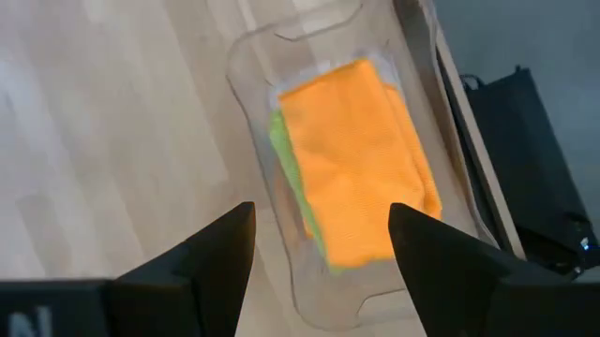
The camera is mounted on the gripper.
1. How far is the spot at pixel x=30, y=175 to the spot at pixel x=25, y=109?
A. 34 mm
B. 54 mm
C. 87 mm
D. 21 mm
C
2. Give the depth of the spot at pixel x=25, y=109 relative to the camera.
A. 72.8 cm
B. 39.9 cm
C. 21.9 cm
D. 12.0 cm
B
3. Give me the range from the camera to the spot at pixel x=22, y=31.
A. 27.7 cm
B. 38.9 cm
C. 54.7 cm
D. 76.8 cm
B
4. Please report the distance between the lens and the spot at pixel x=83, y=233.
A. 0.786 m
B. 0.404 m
B
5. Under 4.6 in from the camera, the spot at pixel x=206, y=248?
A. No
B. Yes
B
